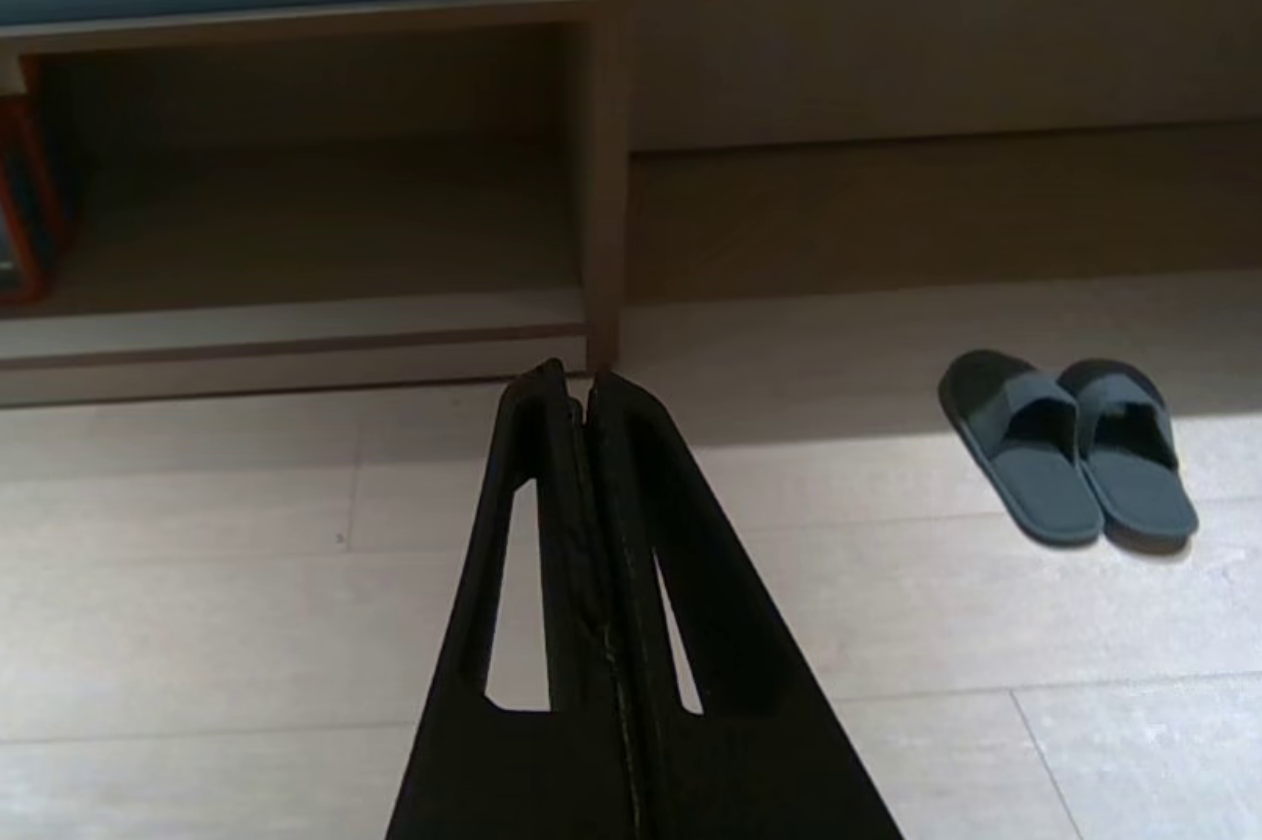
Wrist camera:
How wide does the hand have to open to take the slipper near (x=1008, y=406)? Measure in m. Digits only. 0.105
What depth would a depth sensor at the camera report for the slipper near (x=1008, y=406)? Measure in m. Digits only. 1.019
